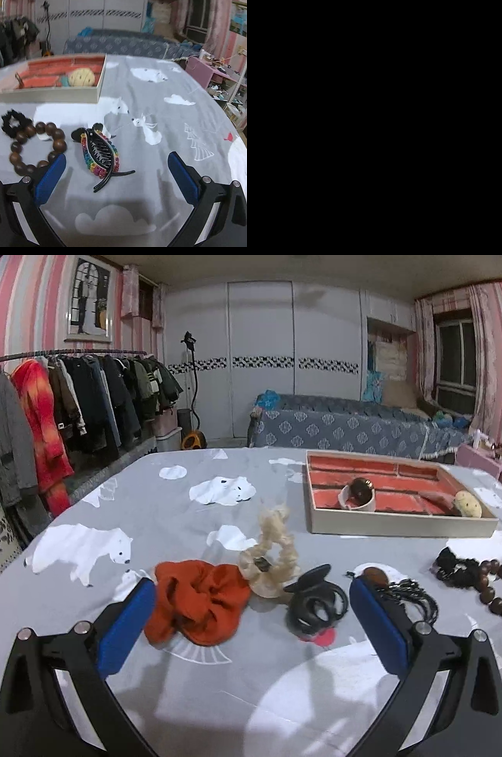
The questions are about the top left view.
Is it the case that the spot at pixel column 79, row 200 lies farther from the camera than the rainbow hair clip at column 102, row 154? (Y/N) N.
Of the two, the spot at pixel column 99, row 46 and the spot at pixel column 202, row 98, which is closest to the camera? spot at pixel column 202, row 98
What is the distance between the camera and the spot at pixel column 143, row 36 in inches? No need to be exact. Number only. 94
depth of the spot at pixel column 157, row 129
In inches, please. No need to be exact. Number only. 8
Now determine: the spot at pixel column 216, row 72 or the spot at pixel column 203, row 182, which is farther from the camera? spot at pixel column 216, row 72
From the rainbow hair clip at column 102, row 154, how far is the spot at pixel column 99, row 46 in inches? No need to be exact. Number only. 57
